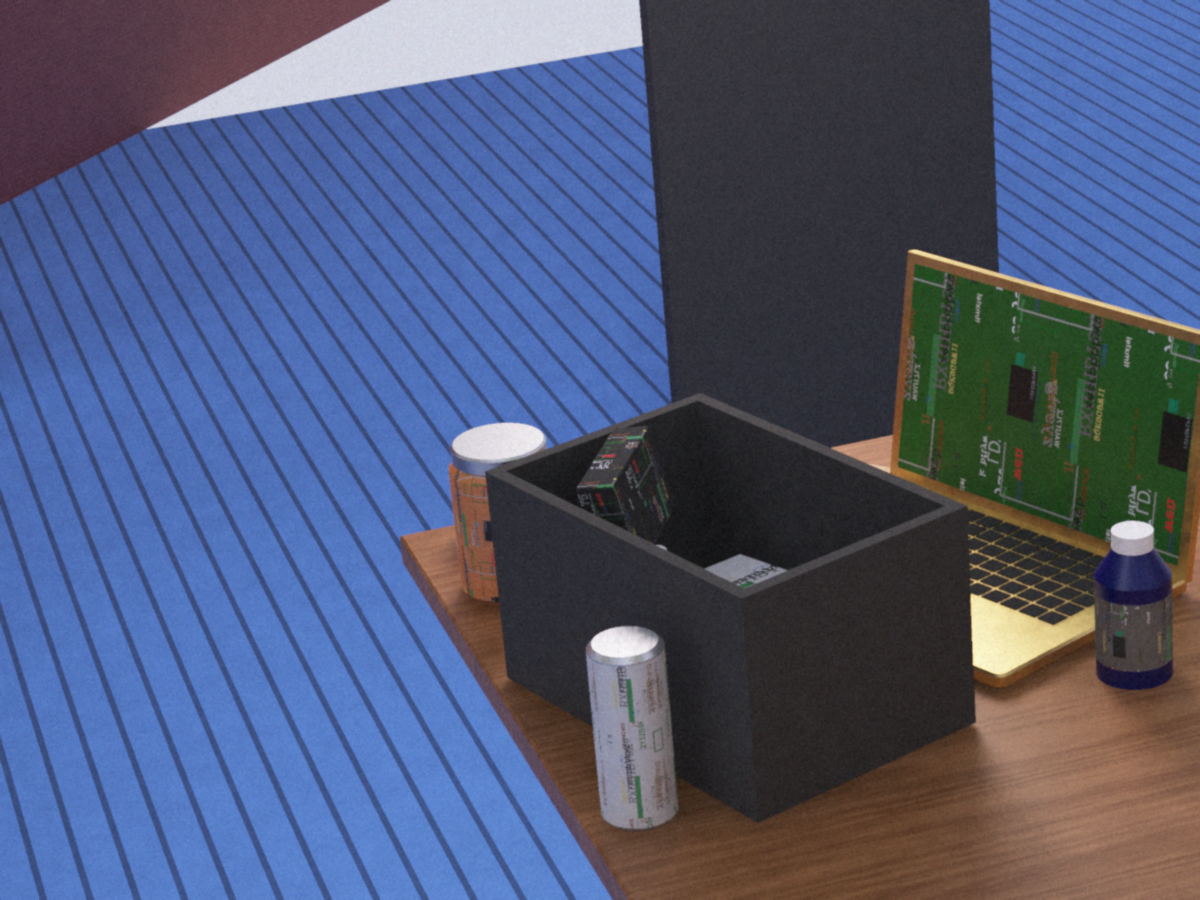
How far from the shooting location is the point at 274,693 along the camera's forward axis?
4.240 meters

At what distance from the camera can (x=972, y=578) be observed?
2375 mm

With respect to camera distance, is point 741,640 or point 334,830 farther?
point 334,830

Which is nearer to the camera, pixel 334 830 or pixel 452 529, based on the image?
pixel 452 529

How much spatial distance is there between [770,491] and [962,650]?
0.215m

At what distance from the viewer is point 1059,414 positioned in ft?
7.925

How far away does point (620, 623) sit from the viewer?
2.157 m

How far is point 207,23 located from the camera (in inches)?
273.14

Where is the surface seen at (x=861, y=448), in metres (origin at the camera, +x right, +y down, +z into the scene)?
(0.226, -0.001, 2.660)

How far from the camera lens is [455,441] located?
2423 mm

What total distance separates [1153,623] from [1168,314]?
3.129 metres

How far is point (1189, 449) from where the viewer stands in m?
2.322

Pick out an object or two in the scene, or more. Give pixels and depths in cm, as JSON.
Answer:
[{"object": "box", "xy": [628, 484], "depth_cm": 222.3}, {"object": "bottle", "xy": [1133, 611], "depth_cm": 219.5}]

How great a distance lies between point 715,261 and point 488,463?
2.175 metres

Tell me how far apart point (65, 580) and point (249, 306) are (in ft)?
3.763

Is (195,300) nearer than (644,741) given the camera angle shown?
No

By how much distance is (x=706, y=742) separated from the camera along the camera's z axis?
2111mm

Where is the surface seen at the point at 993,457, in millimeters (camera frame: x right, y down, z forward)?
(317, 6, 2476)
